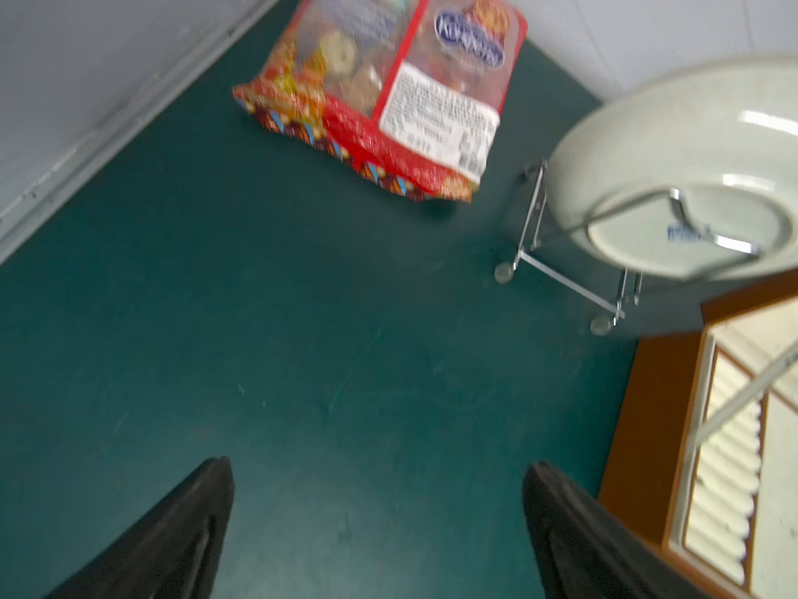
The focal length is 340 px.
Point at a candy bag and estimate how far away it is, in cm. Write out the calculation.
Position in the image: (382, 80)
Edge pixels: (275, 44), (499, 112)
Apparent size = √((499 − 275)² + (112 − 44)²) = 234 px
Actual size ≈ 19.3 cm
Depth = focal length × actual size / apparent size = 340 × 19.3 / 234 = 28.0 cm
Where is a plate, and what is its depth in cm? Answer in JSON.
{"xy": [745, 134], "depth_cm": 16.2}
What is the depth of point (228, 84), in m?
0.283
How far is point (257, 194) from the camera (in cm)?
26.8
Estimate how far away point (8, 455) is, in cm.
19.5
